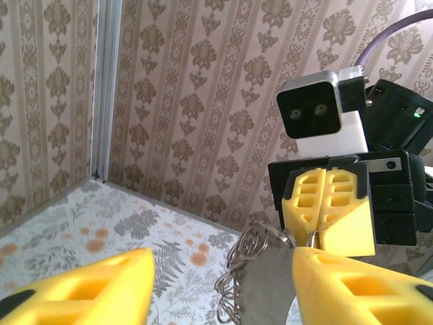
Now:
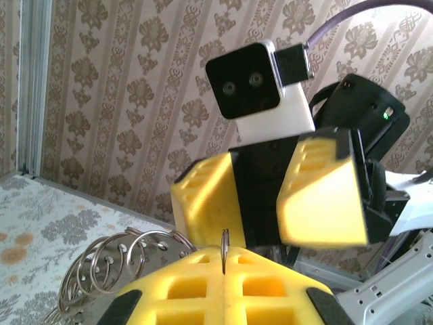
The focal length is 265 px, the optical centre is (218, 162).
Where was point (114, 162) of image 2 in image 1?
[169, 168]
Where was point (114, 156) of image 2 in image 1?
[169, 163]
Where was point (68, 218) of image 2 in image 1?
[133, 217]
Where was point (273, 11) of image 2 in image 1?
[314, 25]
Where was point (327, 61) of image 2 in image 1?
[369, 68]
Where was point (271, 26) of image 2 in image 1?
[312, 40]
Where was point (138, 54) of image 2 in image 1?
[190, 73]
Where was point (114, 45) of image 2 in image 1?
[169, 66]
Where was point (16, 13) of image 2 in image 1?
[93, 48]
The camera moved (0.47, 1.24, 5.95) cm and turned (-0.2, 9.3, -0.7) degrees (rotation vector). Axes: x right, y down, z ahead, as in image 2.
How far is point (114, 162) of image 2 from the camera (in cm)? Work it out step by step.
Match in image 1: (169, 168)
Lens distortion: small
Corrected for the turn = (169, 168) rotated by (0.2, -9.3, 0.7) degrees = (123, 166)
Parallax in x = 123 − 114 = 9 px, too small to triangulate
Depth ≈ 71.4 cm
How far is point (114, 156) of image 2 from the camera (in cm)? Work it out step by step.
Match in image 1: (169, 163)
Lens distortion: small
Corrected for the turn = (169, 163) rotated by (0.2, -9.3, 0.7) degrees = (123, 161)
Parallax in x = 123 − 114 = 9 px, too small to triangulate
Depth ≈ 70.8 cm
